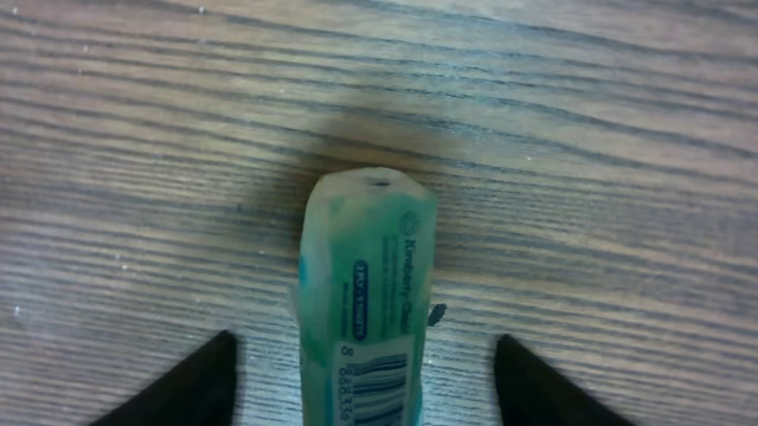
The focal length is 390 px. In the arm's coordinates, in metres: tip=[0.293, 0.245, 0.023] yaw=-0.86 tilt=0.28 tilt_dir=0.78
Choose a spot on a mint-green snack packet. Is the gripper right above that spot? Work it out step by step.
Mint-green snack packet: at (361, 291)
Spot straight below the gripper: (374, 352)
Gap right in the picture ≈ -0.002 m
Gap up in the picture ≈ 0.022 m
Picture right, in the arm's axes = (cos(yaw), sin(yaw)) = (cos(-0.86), sin(-0.86)) = (0.652, -0.758)
Picture up, in the arm's axes = (-sin(yaw), cos(yaw)) = (0.758, 0.652)
Move = gap right × picture right + gap up × picture up = -0.002 × (0.652, -0.758) + 0.022 × (0.758, 0.652) = (0.015, 0.016) m
Goal = tip + move = (0.293, 0.245) + (0.015, 0.016) = (0.308, 0.261) m
Distance to move = √(0.015² + 0.016²) = 0.022 m
Lined up (within 0.02 m)? 0.022 ≥ 0.02, so no
